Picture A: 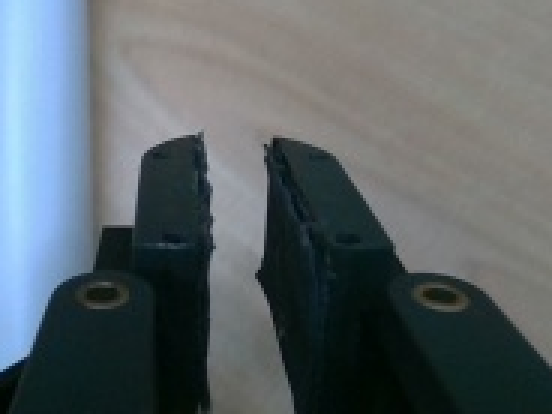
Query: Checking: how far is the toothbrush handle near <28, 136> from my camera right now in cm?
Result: 12.7 centimeters.
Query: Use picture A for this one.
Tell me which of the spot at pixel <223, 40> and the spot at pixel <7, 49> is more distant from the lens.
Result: The spot at pixel <223, 40>.
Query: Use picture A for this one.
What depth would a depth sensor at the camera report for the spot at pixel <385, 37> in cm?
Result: 15.6 centimeters.
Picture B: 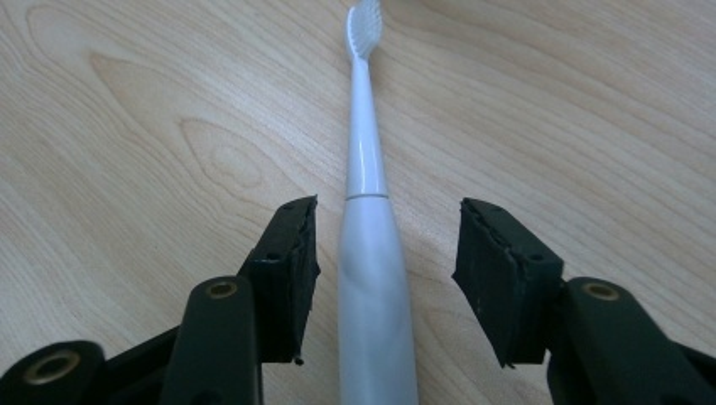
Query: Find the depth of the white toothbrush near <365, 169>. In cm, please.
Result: 12.8 centimeters.
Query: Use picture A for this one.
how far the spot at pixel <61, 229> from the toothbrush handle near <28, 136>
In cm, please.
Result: 2.1 centimeters.
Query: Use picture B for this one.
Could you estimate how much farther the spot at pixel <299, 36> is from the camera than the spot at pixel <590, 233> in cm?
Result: 2.5 centimeters.
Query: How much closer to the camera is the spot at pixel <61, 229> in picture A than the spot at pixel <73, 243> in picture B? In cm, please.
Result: 2.3 centimeters.
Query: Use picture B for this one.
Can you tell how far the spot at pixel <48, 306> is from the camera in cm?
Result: 14.2 centimeters.
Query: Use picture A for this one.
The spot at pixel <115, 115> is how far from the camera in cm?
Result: 14.3 centimeters.
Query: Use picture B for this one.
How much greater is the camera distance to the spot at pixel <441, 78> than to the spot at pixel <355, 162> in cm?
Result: 2.3 centimeters.
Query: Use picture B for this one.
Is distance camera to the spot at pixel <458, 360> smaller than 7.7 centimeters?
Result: No.
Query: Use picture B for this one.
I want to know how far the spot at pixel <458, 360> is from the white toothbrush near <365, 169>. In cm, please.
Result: 7.6 centimeters.
